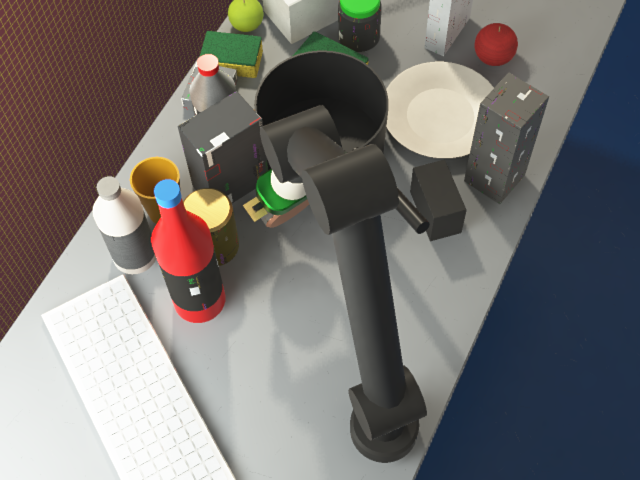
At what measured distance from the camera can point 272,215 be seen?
1.32 meters

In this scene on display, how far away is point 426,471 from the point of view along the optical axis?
199.5cm

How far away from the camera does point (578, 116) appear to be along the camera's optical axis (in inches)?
95.47

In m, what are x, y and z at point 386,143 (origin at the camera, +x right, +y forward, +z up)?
(0.106, 1.526, 0.154)

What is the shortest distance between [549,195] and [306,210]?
1.02m

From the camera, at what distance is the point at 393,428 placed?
1.18 meters

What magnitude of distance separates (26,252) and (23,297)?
4.58 inches

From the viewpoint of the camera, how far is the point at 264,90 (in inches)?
57.64

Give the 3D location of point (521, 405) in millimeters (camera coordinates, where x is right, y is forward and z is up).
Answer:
(433, 2060, -355)

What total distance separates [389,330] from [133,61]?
3.977 feet

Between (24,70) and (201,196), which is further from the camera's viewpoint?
(24,70)

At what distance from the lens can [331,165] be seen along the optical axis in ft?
3.09

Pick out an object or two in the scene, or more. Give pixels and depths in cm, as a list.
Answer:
- box (438, 199): 139.3 cm
- keyboard (133, 388): 131.7 cm

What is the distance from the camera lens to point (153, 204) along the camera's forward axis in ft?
4.56

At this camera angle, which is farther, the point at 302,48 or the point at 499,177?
the point at 302,48

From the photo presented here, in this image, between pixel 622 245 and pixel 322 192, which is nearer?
pixel 322 192

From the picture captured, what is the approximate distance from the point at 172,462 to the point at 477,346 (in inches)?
40.20

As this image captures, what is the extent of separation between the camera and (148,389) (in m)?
1.32
